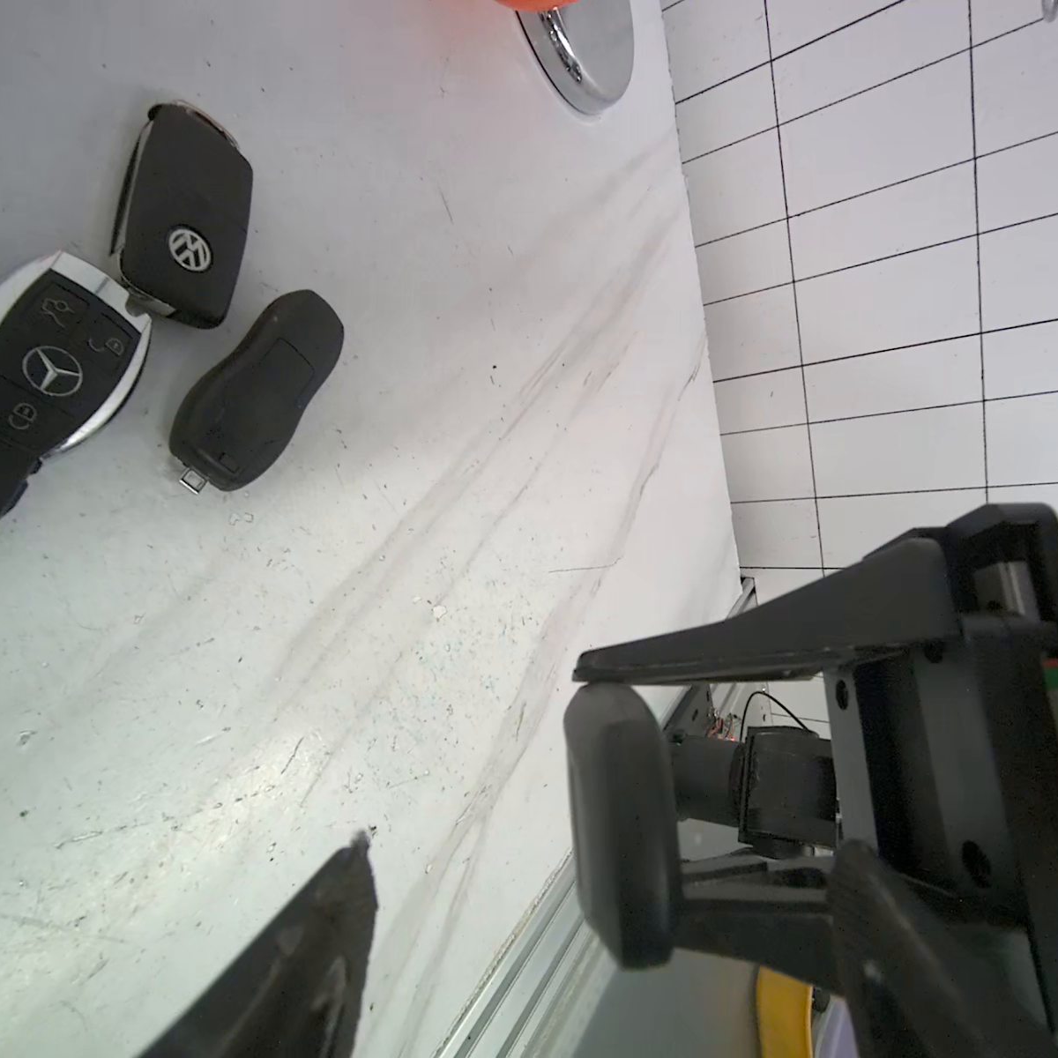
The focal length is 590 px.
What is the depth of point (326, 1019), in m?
0.082
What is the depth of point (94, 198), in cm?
18.3
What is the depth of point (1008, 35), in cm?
51.2
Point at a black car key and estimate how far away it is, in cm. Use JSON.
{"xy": [242, 409], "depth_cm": 20.5}
